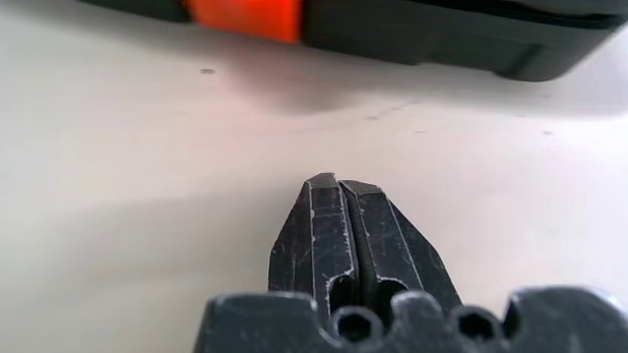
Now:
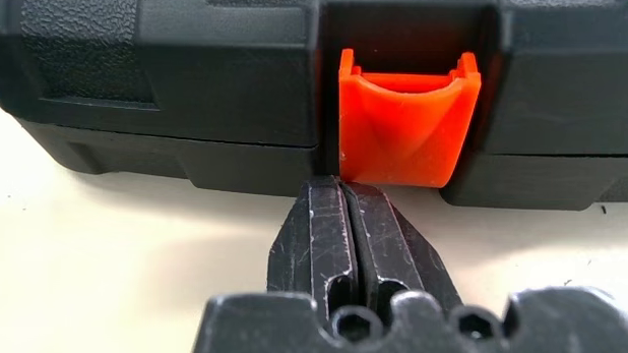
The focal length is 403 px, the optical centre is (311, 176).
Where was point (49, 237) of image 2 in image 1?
out of view
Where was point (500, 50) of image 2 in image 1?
out of view
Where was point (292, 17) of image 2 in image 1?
out of view
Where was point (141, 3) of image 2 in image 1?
out of view
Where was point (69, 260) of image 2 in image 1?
out of view
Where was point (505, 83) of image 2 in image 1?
out of view
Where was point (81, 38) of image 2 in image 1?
out of view
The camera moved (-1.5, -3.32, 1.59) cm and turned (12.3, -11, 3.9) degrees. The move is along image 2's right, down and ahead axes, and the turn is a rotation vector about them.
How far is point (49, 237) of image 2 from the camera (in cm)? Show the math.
In image 1: out of view, so can't triangulate
Depth by eye ≈ 12.2 cm
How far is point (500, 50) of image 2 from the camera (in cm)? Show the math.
In image 1: out of view, so can't triangulate
Depth by eye ≈ 7.4 cm
